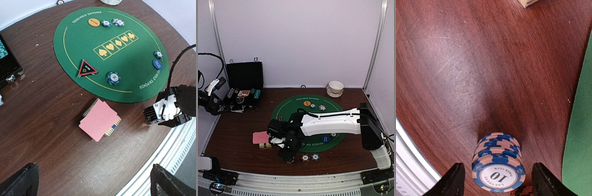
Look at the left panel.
Prompt: How wide is the pink-backed cards located at (99, 119) from the gripper's point of view (meters)? Round it.
Response: 0.09 metres

Prompt: What's the distance to the green mat located at (76, 45) from the camera position (meters)? Round it.
Response: 0.45 metres

Prompt: Please give distance of the green mat located at (76, 45) from the pink-backed cards located at (99, 119). Give it in meters. Round it.
Response: 0.27 metres

